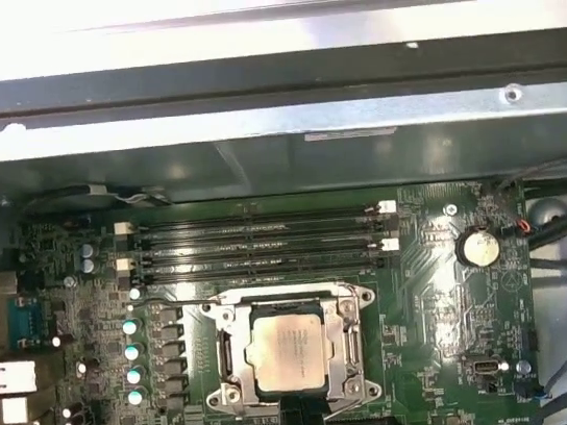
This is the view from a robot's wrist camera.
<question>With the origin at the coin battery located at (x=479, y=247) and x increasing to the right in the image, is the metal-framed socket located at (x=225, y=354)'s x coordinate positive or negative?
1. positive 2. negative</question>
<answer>2</answer>
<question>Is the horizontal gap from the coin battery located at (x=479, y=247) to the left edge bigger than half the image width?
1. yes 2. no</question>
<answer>1</answer>
